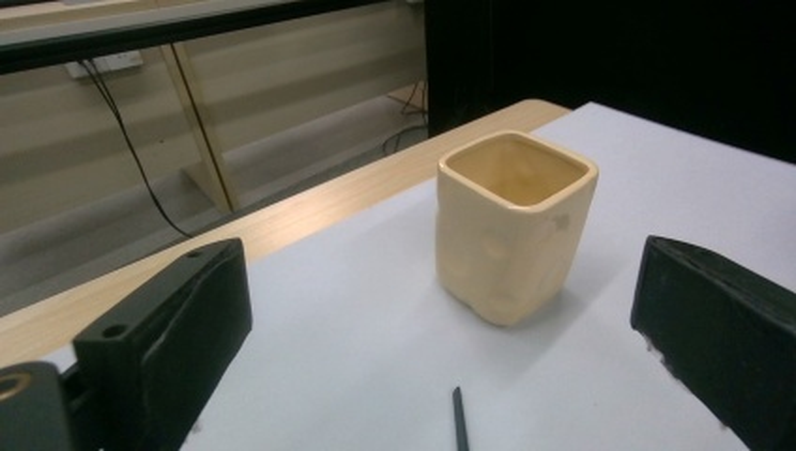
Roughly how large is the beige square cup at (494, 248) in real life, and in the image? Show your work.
True span ≈ 13.1 cm
Opposite edges: (475, 311), (529, 137)
Span in the image = √((529 − 475)² + (311 − 137)²) = 182 px
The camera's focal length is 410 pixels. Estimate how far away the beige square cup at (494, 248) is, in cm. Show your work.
Depth = focal length × true span ÷ span in the image = 410 × 13.1 ÷ 182 = 29.5 cm
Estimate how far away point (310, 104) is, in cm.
156.7
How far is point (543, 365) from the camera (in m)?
0.27
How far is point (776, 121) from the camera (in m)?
0.81
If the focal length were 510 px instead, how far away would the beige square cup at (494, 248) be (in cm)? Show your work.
Depth = focal length × true span ÷ span in the image = 510 × 13.1 ÷ 182 = 36.7 cm
